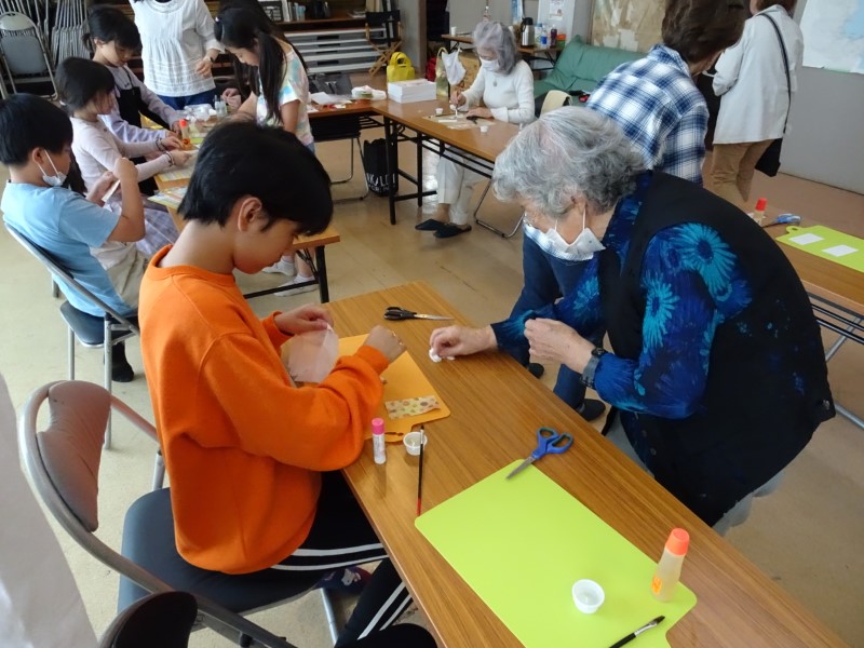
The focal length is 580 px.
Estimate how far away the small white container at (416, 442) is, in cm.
107.8
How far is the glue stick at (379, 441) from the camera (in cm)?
105.4
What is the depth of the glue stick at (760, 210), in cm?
224.4
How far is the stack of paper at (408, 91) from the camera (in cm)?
421.1
